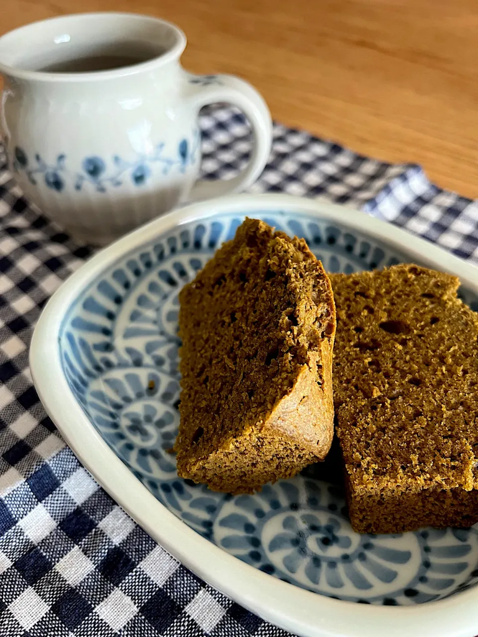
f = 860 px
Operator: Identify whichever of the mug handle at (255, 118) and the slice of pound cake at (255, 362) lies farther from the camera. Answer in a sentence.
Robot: From the camera's viewpoint, the farther of the mug handle at (255, 118) and the slice of pound cake at (255, 362) is the mug handle.
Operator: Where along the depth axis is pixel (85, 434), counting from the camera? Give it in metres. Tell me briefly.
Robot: Pixel (85, 434) lies at roughly 0.274 m from the camera.
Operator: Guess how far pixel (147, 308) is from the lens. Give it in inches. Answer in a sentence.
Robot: In this image, the depth of pixel (147, 308) is roughly 13.2 in.
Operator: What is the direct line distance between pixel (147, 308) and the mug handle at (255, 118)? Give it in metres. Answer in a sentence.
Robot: The real-world distance between pixel (147, 308) and the mug handle at (255, 118) is approximately 0.087 m.
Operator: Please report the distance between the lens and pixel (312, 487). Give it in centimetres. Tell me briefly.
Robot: Looking through the camera, pixel (312, 487) is about 28.7 cm away.
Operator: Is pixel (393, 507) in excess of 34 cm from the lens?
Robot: no
